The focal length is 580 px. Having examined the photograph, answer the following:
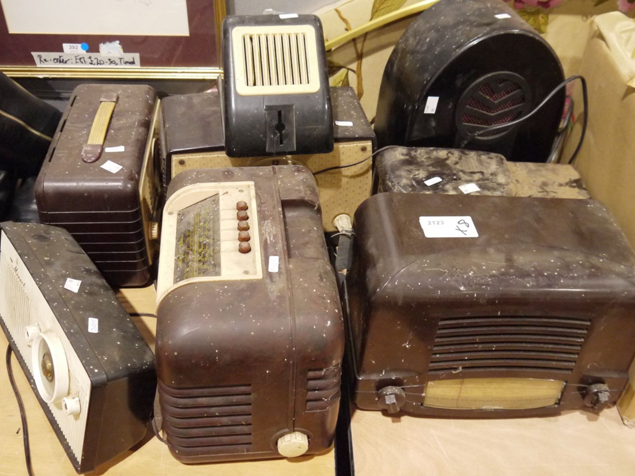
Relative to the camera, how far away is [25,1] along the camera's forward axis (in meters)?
1.48

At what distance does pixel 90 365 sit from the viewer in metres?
0.87

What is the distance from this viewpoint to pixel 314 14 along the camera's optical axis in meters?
1.53

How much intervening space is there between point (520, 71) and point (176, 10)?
2.82 ft

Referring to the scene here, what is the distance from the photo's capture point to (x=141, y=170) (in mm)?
1204

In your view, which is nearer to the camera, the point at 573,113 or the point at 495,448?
the point at 495,448

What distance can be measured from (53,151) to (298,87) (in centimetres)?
52

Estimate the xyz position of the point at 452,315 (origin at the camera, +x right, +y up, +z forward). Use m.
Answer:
(0.21, -0.12, 0.92)

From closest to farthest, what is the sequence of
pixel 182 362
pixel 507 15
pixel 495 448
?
pixel 182 362 < pixel 495 448 < pixel 507 15

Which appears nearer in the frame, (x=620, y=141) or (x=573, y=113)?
(x=620, y=141)

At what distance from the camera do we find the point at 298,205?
1032 millimetres

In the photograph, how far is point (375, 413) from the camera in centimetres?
108

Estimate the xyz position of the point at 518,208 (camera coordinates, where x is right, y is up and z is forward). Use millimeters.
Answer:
(362, 54, 1047)

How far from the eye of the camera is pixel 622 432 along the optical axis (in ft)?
3.52

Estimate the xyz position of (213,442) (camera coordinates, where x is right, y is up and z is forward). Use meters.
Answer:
(-0.16, -0.32, 0.92)

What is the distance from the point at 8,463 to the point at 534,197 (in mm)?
1059

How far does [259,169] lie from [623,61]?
0.79 meters

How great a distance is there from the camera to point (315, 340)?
2.70 ft

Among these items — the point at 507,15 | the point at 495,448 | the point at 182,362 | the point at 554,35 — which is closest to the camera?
the point at 182,362

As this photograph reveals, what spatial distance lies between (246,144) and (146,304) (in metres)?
0.41

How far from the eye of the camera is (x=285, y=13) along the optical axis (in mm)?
1545

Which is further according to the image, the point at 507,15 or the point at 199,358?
the point at 507,15

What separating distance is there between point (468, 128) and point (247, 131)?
50 centimetres
